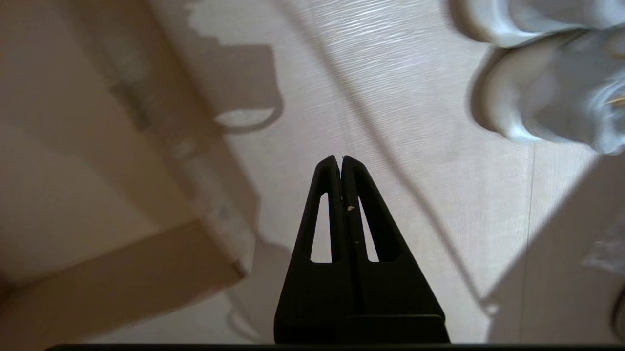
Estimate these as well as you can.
> Give me the direct distance from the surface at (165, 300) to the surface at (292, 180). Tell me briefly.
Measured point to point, the surface at (165, 300) and the surface at (292, 180) are 0.172 meters apart.
> the camera and the surface at (507, 302) more than 0.76 meters apart?
no
> is the surface at (165, 286) further away than 0.36 meters from cam
no
> Estimate how far from the lens the surface at (165, 300) is. Tell me briefly.
Along the camera's viewing axis, the surface at (165, 300) is 0.249 meters out.
> What's the camera's distance to the surface at (471, 100)? Tell me briefly.
The surface at (471, 100) sits 0.332 meters from the camera.
